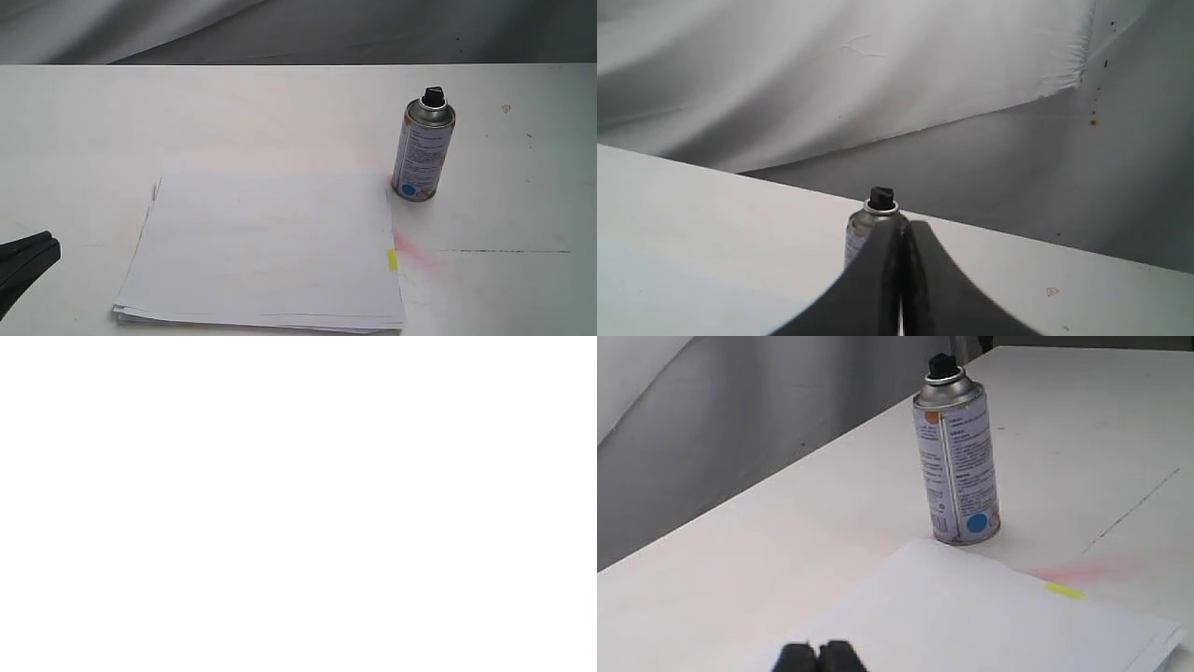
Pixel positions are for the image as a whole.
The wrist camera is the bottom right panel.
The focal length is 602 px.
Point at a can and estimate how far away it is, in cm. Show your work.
Pixel: (956, 466)
Opposite edges: (943, 354), (967, 545)
Size in the image = √((967 - 943)² + (545 - 354)²) = 193 px
Physical size ≈ 16.4 cm
Distance from the camera = focal length × physical size / size in the image = 602 × 16.4 / 193 = 51.2 cm
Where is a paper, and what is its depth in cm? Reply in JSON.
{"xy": [961, 662], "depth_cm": 41.2}
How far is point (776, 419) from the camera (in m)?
1.058
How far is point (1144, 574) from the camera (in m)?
0.448
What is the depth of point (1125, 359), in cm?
79.9
